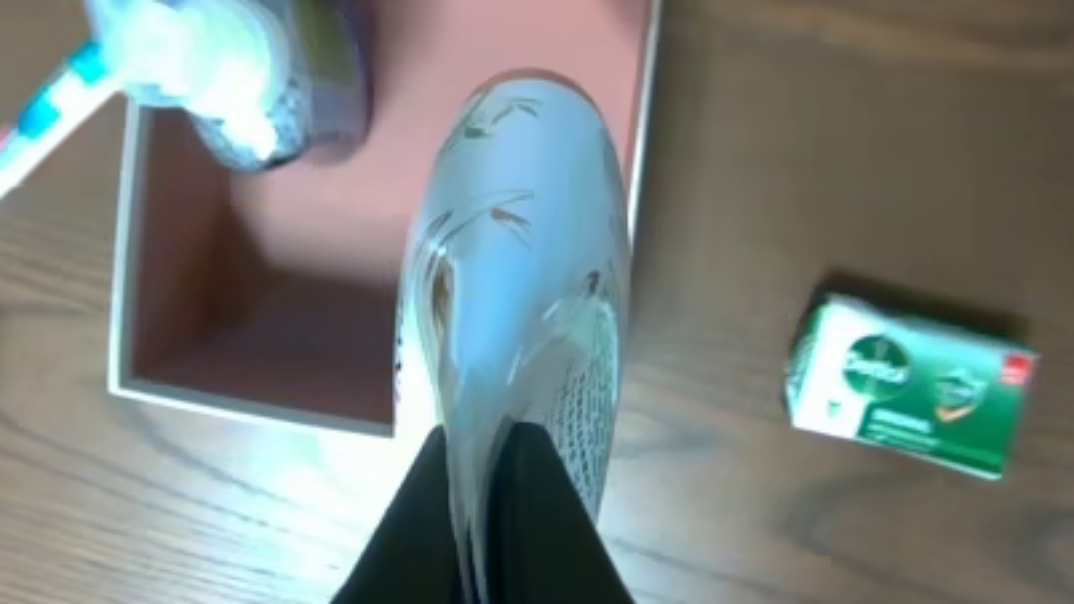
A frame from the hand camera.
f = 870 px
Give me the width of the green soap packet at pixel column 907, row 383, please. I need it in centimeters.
5.6 cm
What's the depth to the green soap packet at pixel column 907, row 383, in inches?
14.0 in
